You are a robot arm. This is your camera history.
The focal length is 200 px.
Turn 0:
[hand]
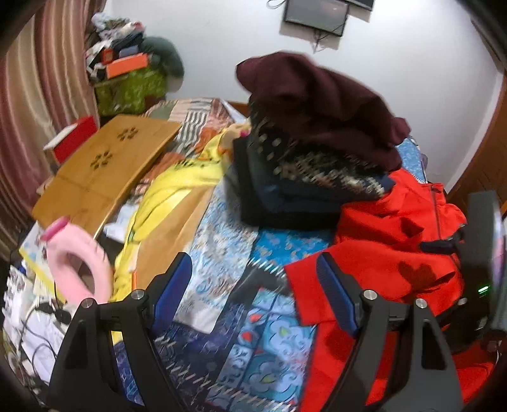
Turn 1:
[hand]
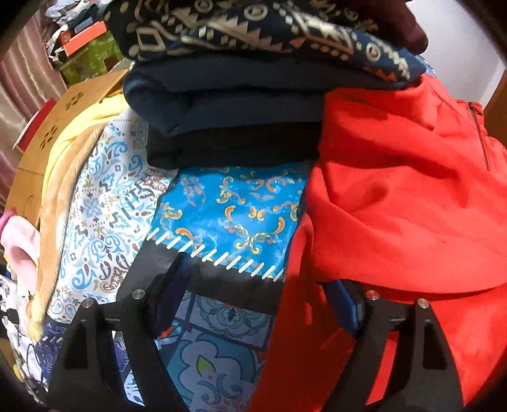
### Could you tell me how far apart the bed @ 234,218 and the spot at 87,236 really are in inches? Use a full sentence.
The straight-line distance between the bed @ 234,218 and the spot at 87,236 is 5.4 inches.

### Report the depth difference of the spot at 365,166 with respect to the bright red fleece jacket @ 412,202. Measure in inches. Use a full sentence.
Behind the bright red fleece jacket @ 412,202, at a greater camera distance, sits the spot at 365,166, by 1.4 inches.

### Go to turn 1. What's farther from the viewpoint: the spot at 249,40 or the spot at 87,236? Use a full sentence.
Out of the spot at 249,40 and the spot at 87,236, the one further from the camera is the spot at 87,236.

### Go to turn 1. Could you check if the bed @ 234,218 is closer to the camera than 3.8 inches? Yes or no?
no

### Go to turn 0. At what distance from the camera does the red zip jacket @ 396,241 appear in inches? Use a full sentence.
The red zip jacket @ 396,241 sits 10.6 inches from the camera.

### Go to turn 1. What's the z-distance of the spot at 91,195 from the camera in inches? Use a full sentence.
The spot at 91,195 has a depth from the camera of 5.4 inches.

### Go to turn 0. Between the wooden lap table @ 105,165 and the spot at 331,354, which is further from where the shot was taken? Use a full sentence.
As for the spot at 331,354 and the wooden lap table @ 105,165, the farther away is the wooden lap table @ 105,165.

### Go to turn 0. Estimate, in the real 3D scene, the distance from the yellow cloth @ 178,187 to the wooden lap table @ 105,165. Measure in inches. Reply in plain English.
Straight-line distance, the yellow cloth @ 178,187 to the wooden lap table @ 105,165: 13.5 inches.

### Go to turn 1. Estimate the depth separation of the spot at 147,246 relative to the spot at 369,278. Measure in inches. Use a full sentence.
With the spot at 369,278 set to zero depth, the spot at 147,246 sits at 2.4 inches.

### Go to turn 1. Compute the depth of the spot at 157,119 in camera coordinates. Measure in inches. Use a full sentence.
Looking through the camera, the spot at 157,119 is about 4.8 inches away.

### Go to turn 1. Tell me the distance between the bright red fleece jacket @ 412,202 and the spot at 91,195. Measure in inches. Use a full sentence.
As the crow flies, the bright red fleece jacket @ 412,202 to the spot at 91,195 is 10.6 inches.

